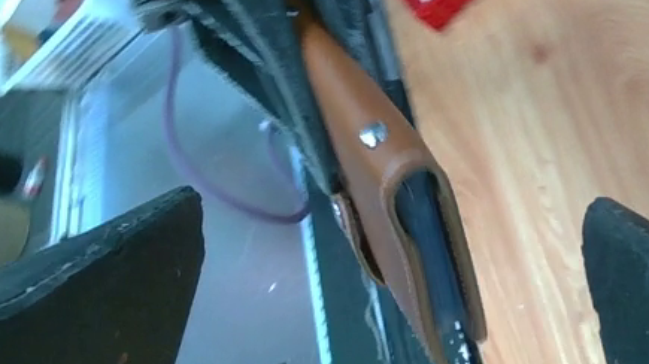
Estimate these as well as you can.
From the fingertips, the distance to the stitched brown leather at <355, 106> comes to 2.4 cm.
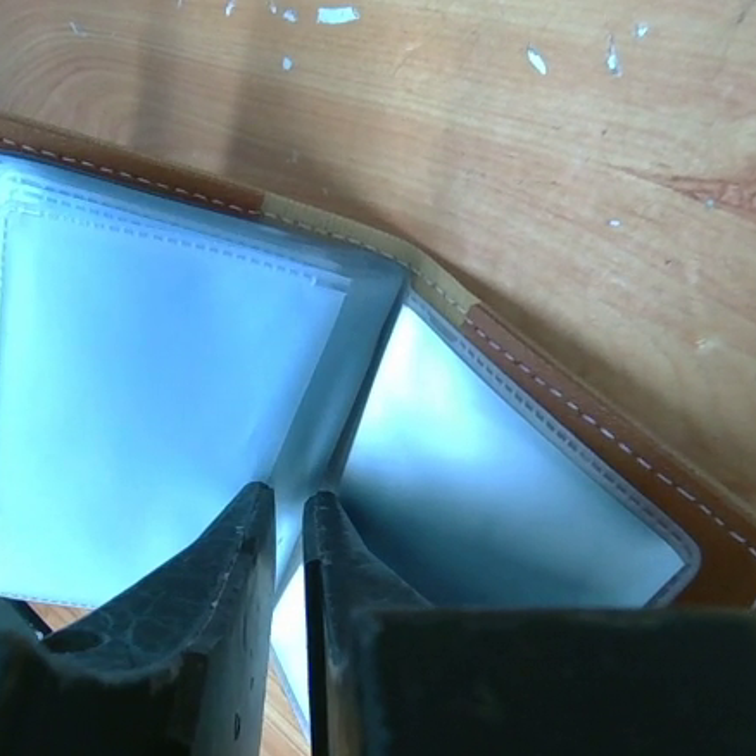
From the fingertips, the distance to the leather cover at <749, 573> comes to 8.2 cm.
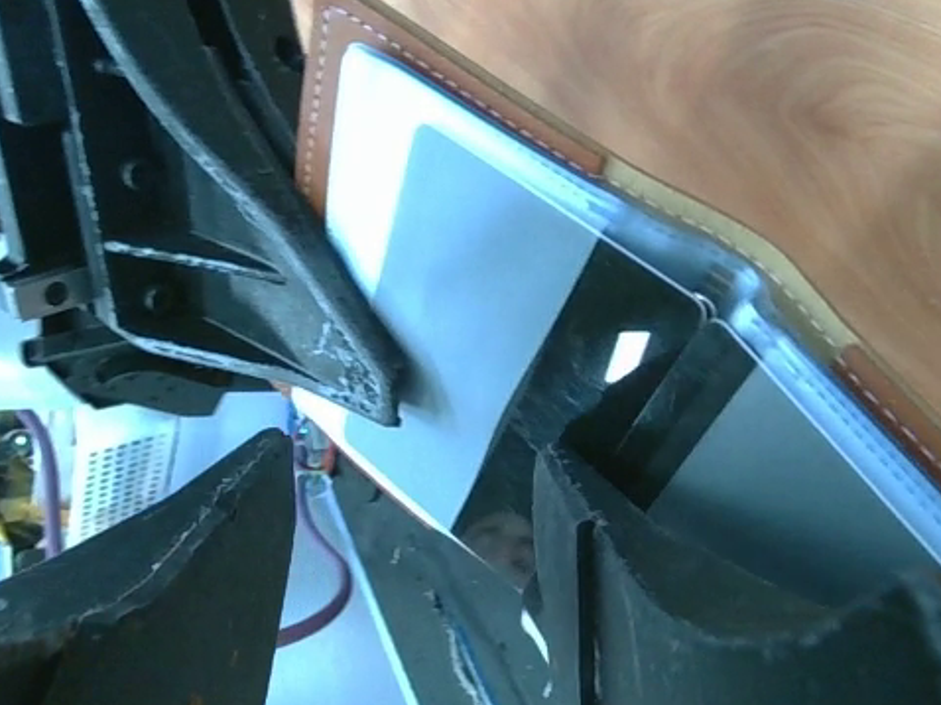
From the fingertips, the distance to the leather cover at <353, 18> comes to 7.2 cm.
